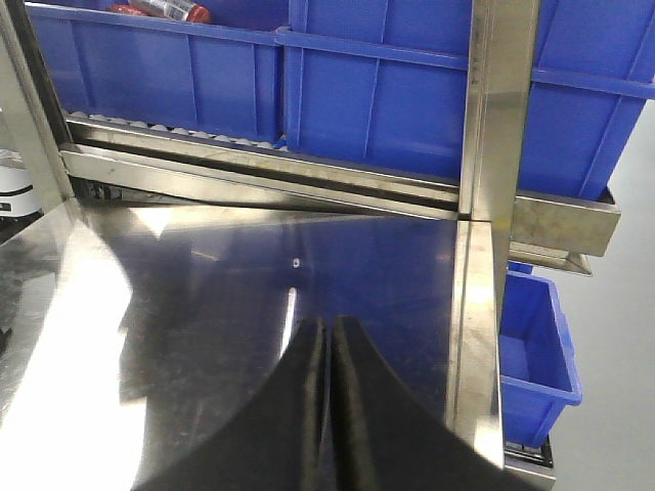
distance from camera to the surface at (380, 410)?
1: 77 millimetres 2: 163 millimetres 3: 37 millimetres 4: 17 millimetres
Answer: 1
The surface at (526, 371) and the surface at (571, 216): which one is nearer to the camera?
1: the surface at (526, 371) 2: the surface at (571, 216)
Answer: 2
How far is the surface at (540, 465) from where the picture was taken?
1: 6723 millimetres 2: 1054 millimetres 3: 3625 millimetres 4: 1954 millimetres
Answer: 2
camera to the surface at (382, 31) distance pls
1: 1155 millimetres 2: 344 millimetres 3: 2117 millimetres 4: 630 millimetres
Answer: 4
